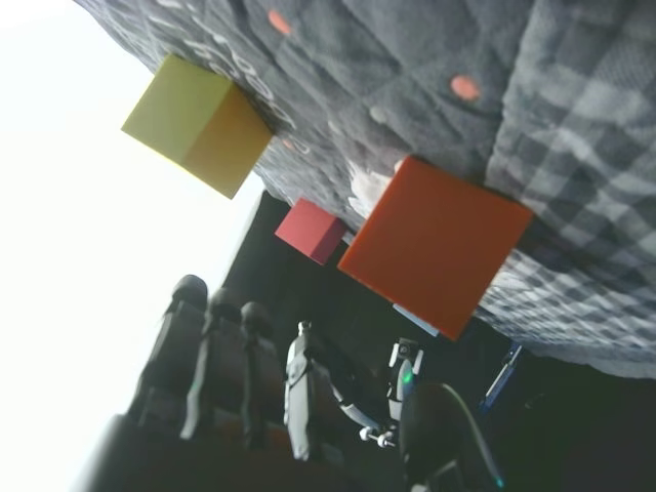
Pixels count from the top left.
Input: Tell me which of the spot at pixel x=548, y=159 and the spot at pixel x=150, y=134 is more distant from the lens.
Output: The spot at pixel x=150, y=134
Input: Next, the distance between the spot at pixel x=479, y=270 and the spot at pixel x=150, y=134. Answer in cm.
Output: Approx. 17.9 centimetres
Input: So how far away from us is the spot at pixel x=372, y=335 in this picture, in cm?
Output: Approx. 70.9 centimetres
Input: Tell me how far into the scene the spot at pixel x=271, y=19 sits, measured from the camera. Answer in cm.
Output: Approx. 10.2 centimetres
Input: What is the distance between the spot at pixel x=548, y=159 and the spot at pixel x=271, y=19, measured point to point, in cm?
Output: Approx. 8.8 centimetres
